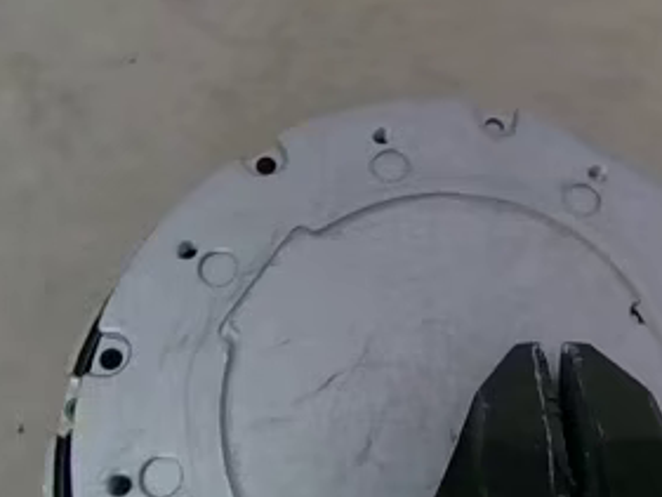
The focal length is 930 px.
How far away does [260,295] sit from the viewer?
0.345 ft

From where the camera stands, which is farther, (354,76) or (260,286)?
(354,76)

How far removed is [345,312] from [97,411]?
0.028 m

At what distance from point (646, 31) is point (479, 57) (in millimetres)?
34

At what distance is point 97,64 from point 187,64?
0.016 metres

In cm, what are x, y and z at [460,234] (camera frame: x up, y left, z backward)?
(0.2, -1.5, -10.8)

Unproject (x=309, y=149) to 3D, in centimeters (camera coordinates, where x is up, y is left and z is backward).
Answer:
(1.2, 0.2, -11.3)

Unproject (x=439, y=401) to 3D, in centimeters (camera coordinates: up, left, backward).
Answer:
(-1.7, -1.2, -10.0)

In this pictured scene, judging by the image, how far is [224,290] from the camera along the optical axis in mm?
106

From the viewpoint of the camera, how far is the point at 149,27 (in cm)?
17.3

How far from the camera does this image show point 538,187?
4.39 inches

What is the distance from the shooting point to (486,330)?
10.4 cm

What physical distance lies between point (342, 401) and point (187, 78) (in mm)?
86

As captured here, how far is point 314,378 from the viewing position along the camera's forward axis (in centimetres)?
10.1

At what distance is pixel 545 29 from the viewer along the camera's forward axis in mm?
173

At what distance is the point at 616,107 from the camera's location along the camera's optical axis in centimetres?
16.7

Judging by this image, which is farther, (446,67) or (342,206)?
(446,67)

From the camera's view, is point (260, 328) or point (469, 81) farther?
point (469, 81)

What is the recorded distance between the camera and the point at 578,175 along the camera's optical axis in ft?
0.369

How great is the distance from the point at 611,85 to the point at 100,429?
114mm

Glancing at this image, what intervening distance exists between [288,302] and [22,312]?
0.208 feet
